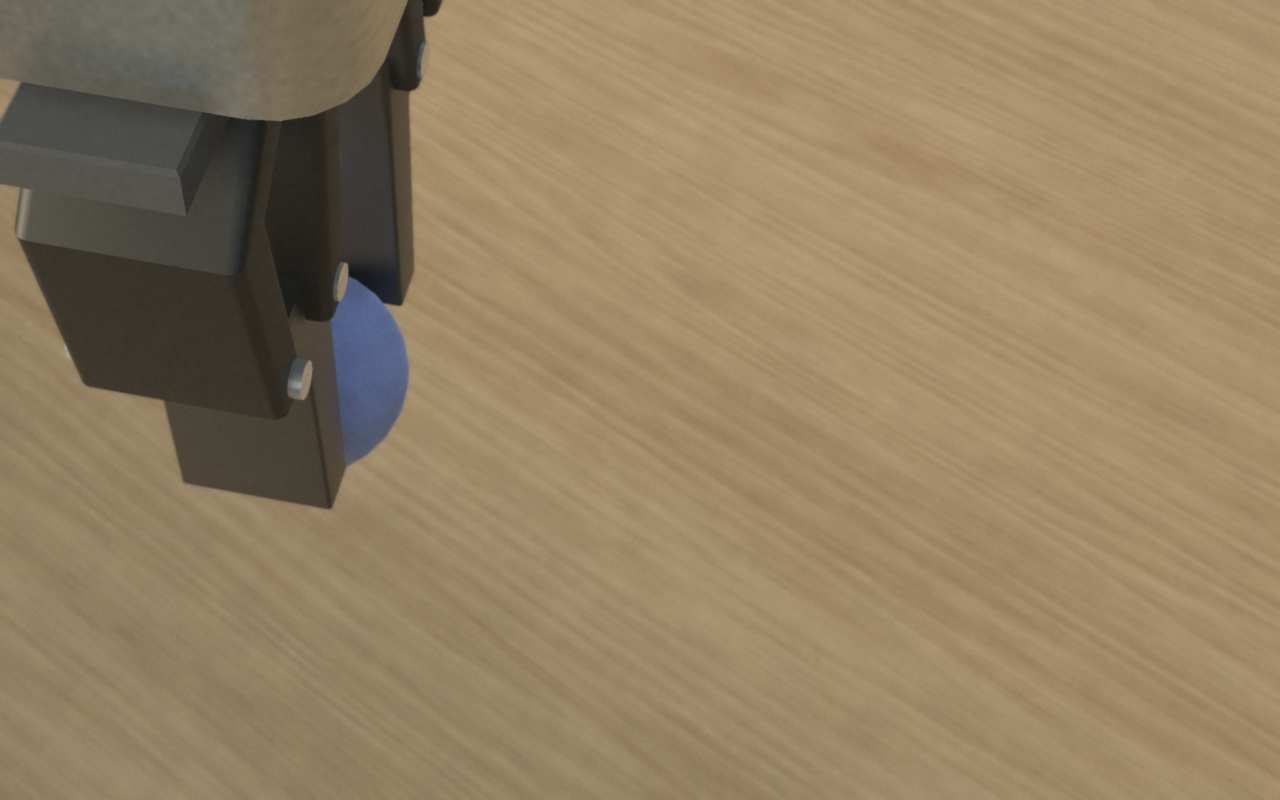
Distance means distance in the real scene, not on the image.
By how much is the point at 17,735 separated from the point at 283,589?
0.178 meters

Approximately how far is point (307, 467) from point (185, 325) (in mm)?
53

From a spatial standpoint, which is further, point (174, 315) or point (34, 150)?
point (174, 315)

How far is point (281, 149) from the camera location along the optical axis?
0.247m

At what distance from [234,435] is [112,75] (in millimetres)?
82

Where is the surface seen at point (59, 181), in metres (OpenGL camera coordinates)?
(-0.054, 0.020, -0.214)

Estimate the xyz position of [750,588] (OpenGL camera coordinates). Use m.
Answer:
(0.067, -0.114, -1.381)

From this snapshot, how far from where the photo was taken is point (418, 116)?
174.2cm

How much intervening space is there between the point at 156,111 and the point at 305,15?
2.0 cm

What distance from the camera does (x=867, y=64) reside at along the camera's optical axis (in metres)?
1.793

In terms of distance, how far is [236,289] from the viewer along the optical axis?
0.754 feet

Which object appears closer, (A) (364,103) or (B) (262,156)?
(B) (262,156)

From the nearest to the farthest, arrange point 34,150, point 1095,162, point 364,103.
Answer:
1. point 34,150
2. point 364,103
3. point 1095,162

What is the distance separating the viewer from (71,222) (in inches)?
8.99

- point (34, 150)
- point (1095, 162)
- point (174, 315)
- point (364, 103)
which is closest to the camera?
point (34, 150)

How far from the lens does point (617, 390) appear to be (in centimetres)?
151.3

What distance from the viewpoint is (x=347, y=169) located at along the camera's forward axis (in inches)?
11.78

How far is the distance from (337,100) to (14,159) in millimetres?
30

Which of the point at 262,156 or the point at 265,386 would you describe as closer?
the point at 262,156

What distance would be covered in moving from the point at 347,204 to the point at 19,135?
0.094 metres

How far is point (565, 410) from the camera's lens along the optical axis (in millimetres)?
1498

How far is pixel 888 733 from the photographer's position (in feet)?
4.260

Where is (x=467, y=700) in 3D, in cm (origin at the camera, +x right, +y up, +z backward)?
(-9.9, -17.3, -131.7)
